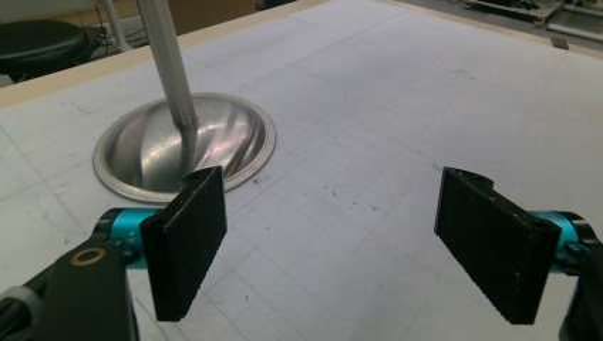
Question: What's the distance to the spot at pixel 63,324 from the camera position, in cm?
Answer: 4.7 cm

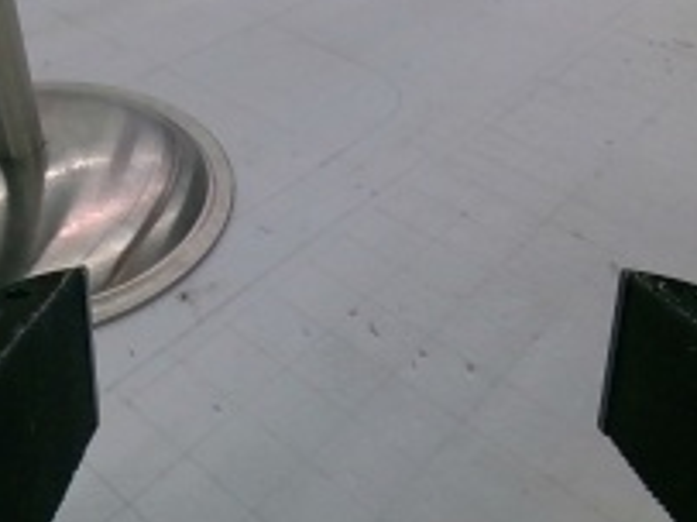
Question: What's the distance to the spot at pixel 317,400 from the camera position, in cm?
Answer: 20.9 cm

